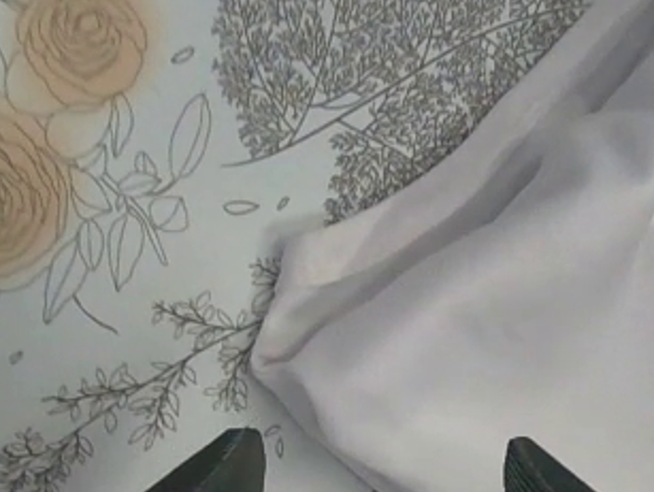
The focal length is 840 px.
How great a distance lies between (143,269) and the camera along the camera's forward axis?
0.655 feet

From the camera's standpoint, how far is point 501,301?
197 mm

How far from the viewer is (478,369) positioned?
0.20 m

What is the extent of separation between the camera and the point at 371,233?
0.22 meters

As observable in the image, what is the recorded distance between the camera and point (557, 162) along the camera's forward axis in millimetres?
212

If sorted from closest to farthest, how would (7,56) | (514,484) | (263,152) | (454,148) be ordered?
(514,484), (7,56), (263,152), (454,148)

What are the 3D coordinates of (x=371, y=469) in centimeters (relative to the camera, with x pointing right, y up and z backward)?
(1.1, -5.4, -19.7)

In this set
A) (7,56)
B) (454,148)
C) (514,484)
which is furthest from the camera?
(454,148)

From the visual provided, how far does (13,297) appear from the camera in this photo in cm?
18.7

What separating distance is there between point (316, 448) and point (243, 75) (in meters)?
0.10

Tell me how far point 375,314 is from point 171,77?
0.07 meters

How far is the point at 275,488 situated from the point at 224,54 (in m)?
0.11

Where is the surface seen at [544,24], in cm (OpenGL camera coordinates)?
(6.4, 6.4, -24.8)

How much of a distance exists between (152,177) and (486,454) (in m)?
0.10

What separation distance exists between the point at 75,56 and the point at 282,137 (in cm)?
5.1

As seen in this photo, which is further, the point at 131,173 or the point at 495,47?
the point at 495,47

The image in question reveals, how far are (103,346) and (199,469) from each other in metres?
0.08

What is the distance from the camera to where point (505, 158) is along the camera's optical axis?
24.1 centimetres

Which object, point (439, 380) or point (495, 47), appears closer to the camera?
point (439, 380)

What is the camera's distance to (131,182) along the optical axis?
19.8cm

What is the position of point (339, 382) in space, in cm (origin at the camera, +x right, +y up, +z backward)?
(0.3, -3.1, -19.0)

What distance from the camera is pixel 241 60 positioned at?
0.21 meters
